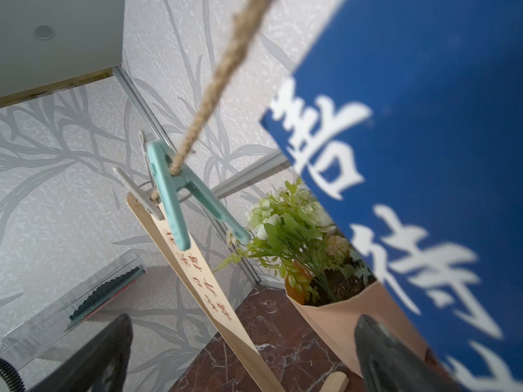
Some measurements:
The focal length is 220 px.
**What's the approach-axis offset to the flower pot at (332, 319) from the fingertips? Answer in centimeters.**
Approx. 15.7 centimeters.

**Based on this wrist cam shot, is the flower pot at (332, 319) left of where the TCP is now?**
No.

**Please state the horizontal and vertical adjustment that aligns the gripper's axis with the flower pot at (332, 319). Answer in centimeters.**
Right 13.4 centimeters, down 21.1 centimeters.

